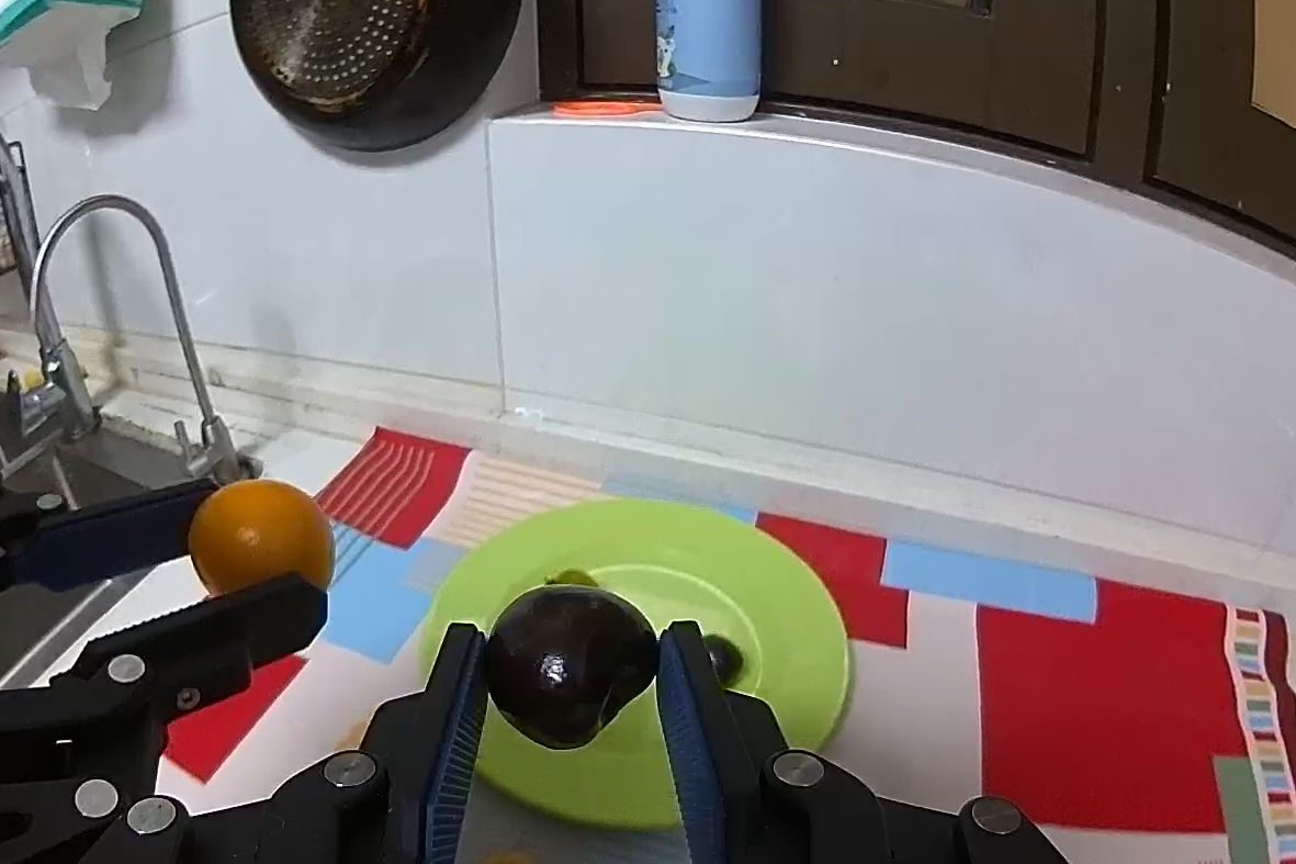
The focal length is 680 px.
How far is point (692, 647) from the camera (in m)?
0.10
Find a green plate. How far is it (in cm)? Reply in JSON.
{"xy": [686, 564], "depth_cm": 38.5}
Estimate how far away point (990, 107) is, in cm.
30.6
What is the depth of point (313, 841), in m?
0.06
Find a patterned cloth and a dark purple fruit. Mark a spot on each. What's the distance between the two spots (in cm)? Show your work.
Patterned cloth: at (948, 722), depth: about 29.2 cm
Dark purple fruit: at (571, 653), depth: about 10.8 cm
Gap across the image: about 22.1 cm
Depth gap = 29.2 - 10.8 = 18.4 cm
Total distance = sqrt(gap across the image^2 + depth gap^2) = sqrt(22.1^2 + 18.4^2) = 28.8 cm
